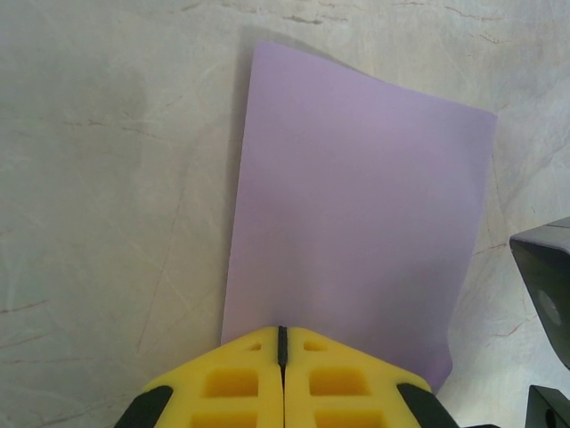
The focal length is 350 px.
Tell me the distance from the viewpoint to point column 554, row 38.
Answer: 132 mm
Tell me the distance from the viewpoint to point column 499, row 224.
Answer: 141 mm
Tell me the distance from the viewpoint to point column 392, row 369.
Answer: 68 mm
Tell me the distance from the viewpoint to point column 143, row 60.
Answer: 64 mm
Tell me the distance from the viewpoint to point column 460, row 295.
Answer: 138 mm
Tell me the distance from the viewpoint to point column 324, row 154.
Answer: 89 mm
